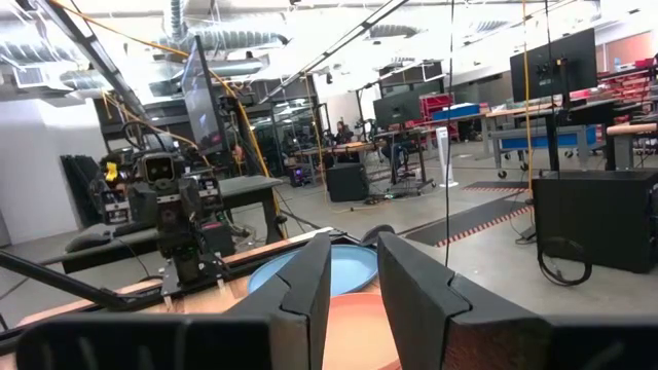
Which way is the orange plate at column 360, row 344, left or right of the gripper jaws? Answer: right
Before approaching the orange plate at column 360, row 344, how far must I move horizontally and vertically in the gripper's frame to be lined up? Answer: right by 3.2 cm and down by 29.2 cm
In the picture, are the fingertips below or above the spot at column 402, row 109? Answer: below
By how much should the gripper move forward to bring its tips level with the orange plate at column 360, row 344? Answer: 24.1 cm
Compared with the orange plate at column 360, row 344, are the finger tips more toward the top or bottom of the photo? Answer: top
